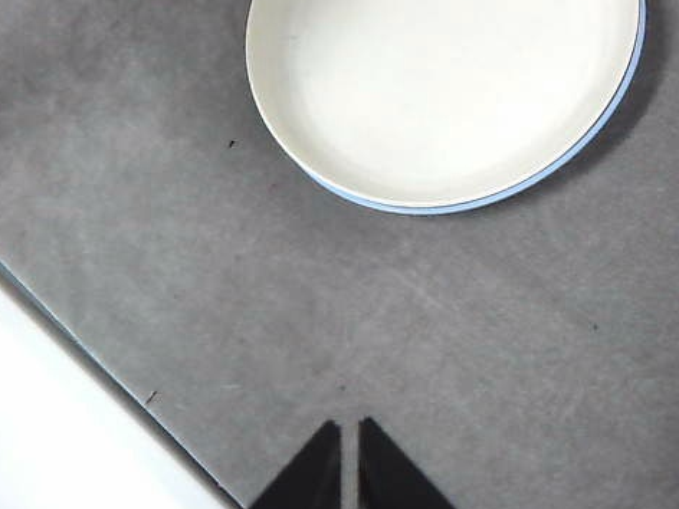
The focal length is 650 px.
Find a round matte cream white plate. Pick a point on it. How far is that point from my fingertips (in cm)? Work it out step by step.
Where the fingertips would meet: at (351, 441), depth ≈ 12.3 cm
Round matte cream white plate: at (429, 75), depth ≈ 35.8 cm
Ahead = object depth − fingertip depth = 35.8 − 12.3 = 23.5 cm
Right of the fingertips ≈ 4.5 cm
Down from the fingertips ≈ -14.6 cm
Total distance = √(ahead² + right² + down²) = √(23.5² + 4.5² + (-14.6)²) = 28.0 cm
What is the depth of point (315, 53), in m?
0.38
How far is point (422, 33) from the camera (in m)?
0.37
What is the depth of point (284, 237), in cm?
36.9
